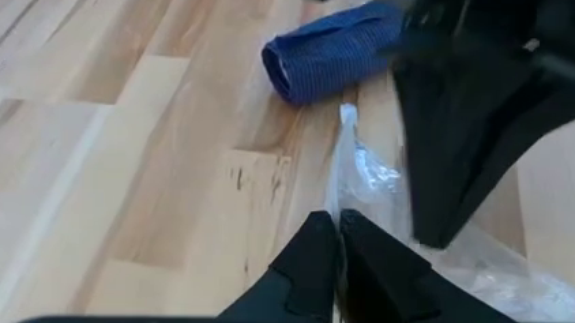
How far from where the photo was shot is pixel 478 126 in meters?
0.16

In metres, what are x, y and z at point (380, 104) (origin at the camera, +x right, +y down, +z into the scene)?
(0.062, -0.038, 0.295)

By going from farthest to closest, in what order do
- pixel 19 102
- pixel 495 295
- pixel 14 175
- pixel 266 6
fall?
pixel 266 6, pixel 19 102, pixel 14 175, pixel 495 295

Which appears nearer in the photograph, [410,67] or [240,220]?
[410,67]

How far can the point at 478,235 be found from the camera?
23.6cm

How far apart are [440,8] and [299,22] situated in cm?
21.4

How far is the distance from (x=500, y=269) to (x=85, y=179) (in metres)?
0.24

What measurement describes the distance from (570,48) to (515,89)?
25 millimetres

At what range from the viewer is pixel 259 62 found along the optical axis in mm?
327

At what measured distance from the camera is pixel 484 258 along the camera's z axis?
22.8 centimetres

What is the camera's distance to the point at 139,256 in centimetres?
24.1

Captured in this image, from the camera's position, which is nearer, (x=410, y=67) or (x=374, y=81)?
(x=410, y=67)

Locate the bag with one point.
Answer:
[349, 164]

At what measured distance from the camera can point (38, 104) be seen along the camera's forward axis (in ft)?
1.03

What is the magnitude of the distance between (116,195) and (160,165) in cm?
3.1

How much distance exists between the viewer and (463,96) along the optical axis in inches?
6.19

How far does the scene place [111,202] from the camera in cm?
26.2

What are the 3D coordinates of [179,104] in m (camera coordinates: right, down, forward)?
(-0.076, -0.040, 0.306)

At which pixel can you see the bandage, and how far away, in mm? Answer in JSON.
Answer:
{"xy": [331, 51], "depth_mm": 275}
